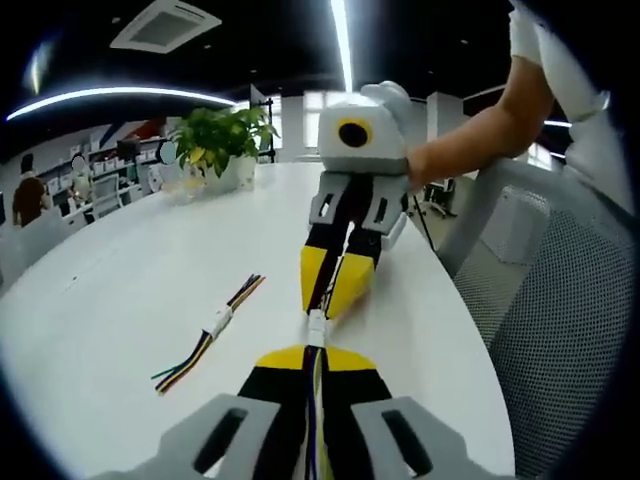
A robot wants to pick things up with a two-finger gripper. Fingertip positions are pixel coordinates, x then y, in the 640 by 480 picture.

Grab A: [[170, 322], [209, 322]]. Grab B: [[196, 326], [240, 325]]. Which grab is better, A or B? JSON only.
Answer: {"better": "B", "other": "misses"}

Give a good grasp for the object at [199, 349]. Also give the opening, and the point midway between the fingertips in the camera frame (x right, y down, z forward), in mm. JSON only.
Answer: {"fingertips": [[197, 329], [225, 341]], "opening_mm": 32, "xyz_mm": [-86, 70, 147]}

